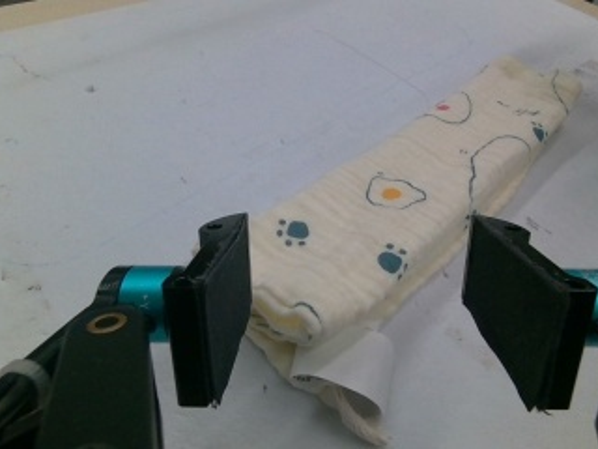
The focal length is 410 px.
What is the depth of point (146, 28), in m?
0.32
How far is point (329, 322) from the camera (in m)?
0.14
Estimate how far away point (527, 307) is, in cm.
7.8
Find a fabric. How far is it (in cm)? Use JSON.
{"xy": [354, 242], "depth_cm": 17.7}
